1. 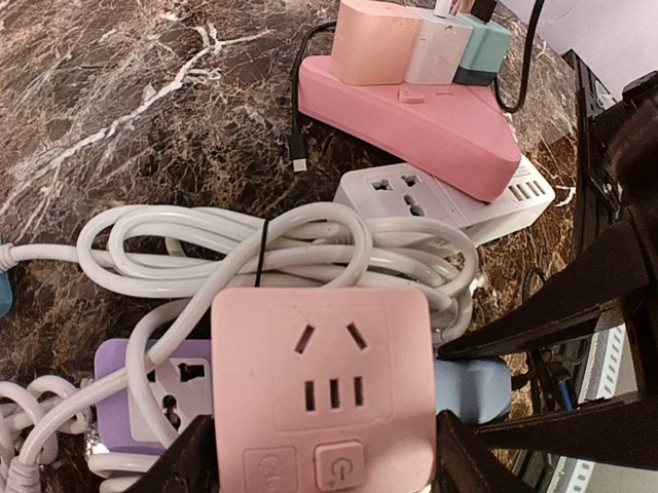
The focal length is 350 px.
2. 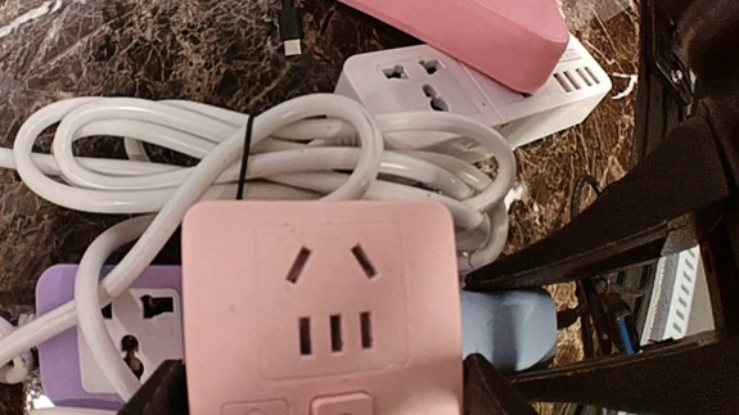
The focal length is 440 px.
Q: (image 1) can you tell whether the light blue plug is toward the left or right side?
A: right
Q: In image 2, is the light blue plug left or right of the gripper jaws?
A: right
